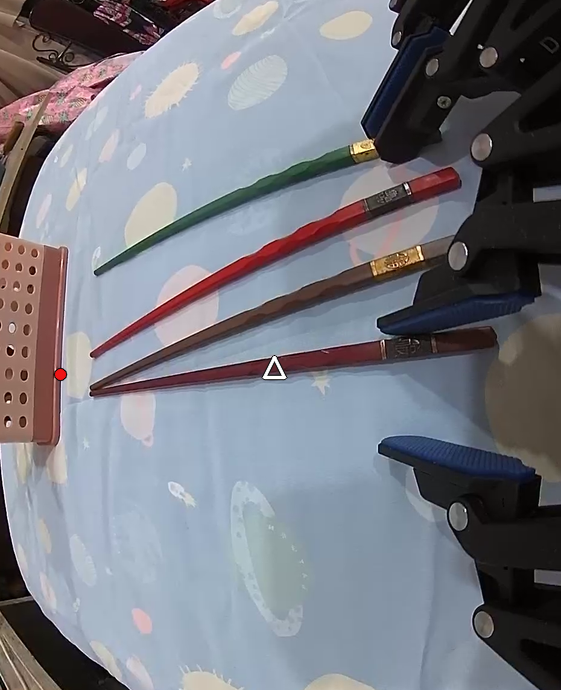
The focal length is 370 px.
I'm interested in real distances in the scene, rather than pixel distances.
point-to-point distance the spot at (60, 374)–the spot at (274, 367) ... 221 millimetres
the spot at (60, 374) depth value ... 274 millimetres
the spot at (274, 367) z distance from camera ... 153 millimetres
